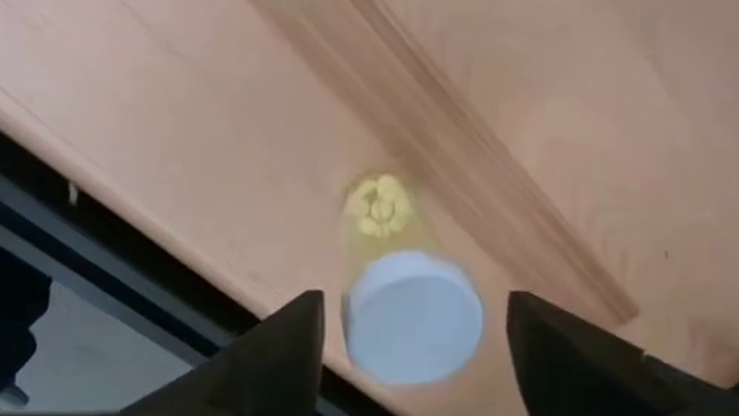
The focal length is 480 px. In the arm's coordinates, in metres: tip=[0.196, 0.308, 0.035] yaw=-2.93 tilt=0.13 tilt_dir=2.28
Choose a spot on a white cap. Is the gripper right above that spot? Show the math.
White cap: at (414, 321)
Spot straight below the gripper: (425, 308)
Error right in the picture: about -0.005 m
Error up in the picture: about 0.011 m (measured parallel to the ground, though from here the point appears below the landing spot)
Picture right, in the arm's axes = (cos(yaw), sin(yaw)) = (cos(-2.93), sin(-2.93)) = (-0.978, -0.210)
Picture up, in the arm's axes = (-sin(yaw), cos(yaw)) = (0.210, -0.978)
Move = error right * picture right + error up * picture up = -0.005 * (-0.978, -0.210) + 0.011 * (0.210, -0.978) = (0.007, -0.010) m
New position = tip + move = (0.196, 0.308) + (0.007, -0.010) = (0.203, 0.298) m
Distance to move = sqrt(0.007^2 + (-0.010)^2) = 0.012 m
Lined up (within 0.02 m)? 0.012 < 0.02, so yes
